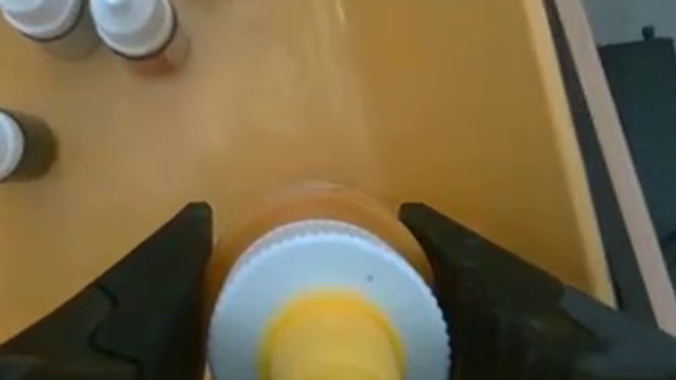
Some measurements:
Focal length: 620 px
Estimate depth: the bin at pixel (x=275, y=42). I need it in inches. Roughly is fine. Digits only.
6
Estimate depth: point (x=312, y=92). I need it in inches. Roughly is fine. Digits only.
7
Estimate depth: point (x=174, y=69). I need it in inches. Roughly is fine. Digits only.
6
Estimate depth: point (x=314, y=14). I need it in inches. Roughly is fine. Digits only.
6
